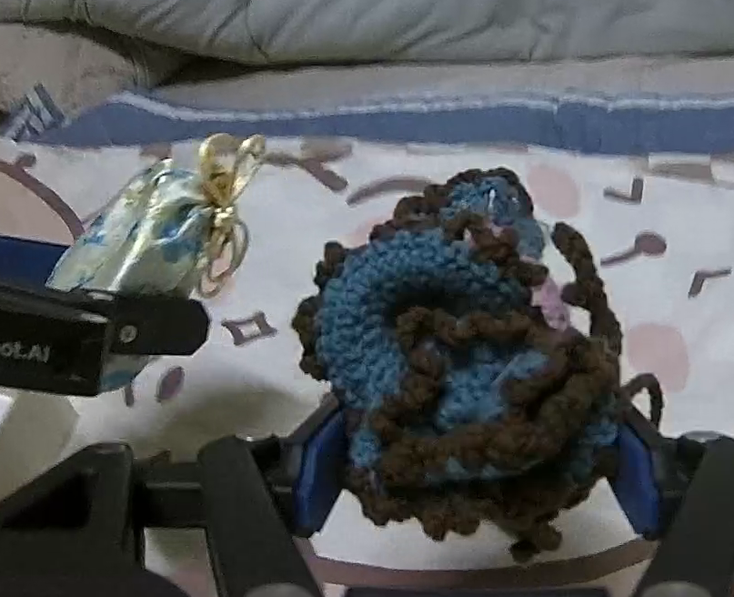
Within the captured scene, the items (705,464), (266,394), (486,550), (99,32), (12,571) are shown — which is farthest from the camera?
(99,32)

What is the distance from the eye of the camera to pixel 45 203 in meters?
0.517

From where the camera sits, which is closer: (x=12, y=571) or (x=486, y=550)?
(x=12, y=571)

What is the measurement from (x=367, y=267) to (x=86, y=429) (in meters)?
0.282

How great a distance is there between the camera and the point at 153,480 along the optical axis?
0.309 feet

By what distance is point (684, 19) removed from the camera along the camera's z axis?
0.478 meters

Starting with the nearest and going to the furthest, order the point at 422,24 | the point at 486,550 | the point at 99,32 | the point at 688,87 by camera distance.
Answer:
the point at 486,550 < the point at 688,87 < the point at 422,24 < the point at 99,32

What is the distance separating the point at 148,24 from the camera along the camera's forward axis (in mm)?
614

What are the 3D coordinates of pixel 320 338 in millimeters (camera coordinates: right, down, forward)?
(-9, 8, 126)

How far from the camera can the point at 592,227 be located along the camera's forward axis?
0.353 meters

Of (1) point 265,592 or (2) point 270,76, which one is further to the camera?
(2) point 270,76

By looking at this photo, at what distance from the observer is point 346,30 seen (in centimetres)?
57.9

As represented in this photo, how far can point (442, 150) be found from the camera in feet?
1.382

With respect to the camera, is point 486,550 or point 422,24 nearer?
point 486,550

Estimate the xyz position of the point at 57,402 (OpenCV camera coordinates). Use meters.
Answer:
(-0.170, 0.058, 0.341)

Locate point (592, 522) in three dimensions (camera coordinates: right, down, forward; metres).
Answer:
(0.085, 0.089, 0.244)

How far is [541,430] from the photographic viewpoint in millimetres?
105

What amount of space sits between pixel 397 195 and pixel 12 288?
288 millimetres

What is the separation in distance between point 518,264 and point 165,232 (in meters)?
0.126

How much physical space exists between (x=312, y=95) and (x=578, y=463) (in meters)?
0.519

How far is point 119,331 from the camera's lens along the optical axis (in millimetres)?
174

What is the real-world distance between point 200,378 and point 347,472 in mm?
244

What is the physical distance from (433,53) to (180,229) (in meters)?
0.423
